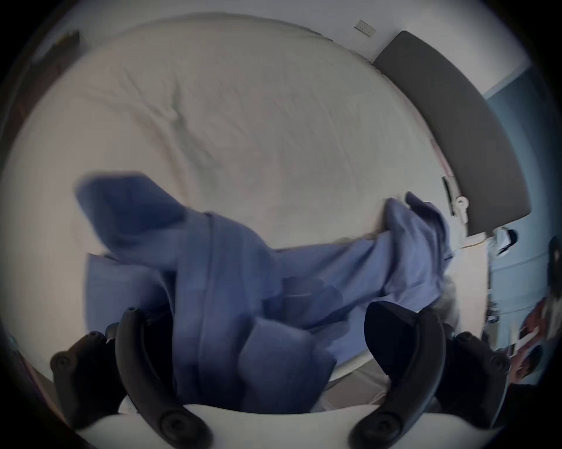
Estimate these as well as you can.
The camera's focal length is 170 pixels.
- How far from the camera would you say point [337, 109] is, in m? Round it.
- About 0.23 metres.
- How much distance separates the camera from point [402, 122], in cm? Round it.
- About 38 centimetres.
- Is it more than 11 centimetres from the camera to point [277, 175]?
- Yes.
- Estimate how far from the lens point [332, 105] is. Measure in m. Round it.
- About 0.23 metres.
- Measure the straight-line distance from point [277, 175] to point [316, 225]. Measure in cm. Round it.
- About 6 centimetres.
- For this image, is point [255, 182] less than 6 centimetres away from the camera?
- No.
